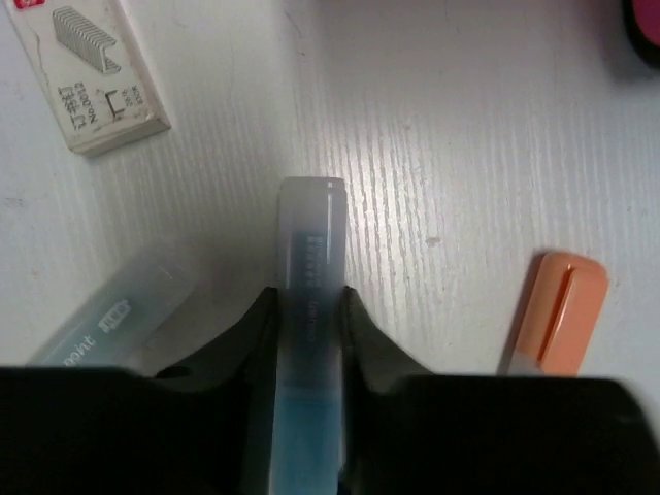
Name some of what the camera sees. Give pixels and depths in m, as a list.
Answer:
- light-blue marker [307, 232]: 0.135 m

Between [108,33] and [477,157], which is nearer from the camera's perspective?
[108,33]

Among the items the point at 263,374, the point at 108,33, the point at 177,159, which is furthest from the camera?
the point at 177,159

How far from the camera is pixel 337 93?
146 millimetres

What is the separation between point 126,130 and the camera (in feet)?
0.424

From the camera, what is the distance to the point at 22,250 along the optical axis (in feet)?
0.469

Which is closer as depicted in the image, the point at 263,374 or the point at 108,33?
the point at 263,374

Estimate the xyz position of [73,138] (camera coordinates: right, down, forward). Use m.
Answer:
(-0.081, -0.036, 0.126)

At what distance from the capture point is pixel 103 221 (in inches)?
5.68

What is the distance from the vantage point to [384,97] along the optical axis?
0.147m

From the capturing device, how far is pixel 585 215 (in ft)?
0.519

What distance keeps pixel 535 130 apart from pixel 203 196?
127 mm

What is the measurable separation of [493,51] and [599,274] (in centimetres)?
9.1

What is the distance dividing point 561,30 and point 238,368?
0.540 ft

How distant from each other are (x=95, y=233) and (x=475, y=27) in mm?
158

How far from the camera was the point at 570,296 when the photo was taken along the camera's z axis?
14.4 cm

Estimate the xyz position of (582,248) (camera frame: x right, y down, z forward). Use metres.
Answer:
(0.100, -0.002, 0.159)

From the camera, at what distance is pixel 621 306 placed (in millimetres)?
164
